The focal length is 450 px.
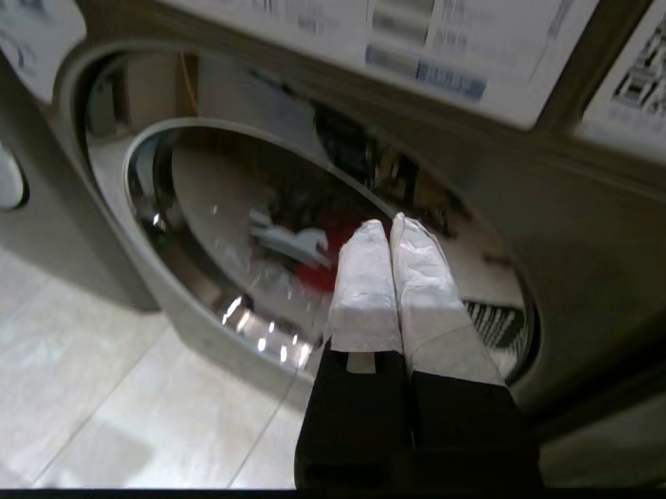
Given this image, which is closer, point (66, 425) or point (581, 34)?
point (581, 34)

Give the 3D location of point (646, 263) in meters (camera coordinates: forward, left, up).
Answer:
(0.275, -0.199, -0.009)

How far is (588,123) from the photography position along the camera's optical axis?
212 millimetres

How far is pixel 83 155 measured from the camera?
51.1 centimetres

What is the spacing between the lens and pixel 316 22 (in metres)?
0.228

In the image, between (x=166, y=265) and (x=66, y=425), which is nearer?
(x=166, y=265)

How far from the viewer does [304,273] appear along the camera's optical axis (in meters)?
0.519

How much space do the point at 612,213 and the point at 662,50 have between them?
3.94 inches

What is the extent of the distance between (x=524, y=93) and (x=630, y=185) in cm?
8.0

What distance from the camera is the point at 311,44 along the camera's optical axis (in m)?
0.241

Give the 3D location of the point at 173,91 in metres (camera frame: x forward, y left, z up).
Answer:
(0.352, 0.123, 0.123)

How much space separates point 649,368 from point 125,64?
0.499 m

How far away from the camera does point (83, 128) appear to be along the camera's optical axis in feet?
1.541

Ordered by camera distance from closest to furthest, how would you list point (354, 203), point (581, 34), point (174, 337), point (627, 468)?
point (581, 34) → point (354, 203) → point (627, 468) → point (174, 337)

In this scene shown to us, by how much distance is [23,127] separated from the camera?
24.00 inches

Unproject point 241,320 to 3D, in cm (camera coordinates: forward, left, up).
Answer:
(70.0, 14.2, -11.0)

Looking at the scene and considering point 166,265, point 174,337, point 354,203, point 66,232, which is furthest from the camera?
point 174,337

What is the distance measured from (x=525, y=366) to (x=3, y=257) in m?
1.278

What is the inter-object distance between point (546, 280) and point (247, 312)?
472mm

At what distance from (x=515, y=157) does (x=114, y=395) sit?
1025 millimetres

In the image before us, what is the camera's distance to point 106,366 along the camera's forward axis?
1.036 metres

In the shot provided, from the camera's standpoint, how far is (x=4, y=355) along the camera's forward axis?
1.040m

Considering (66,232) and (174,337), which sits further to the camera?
(174,337)
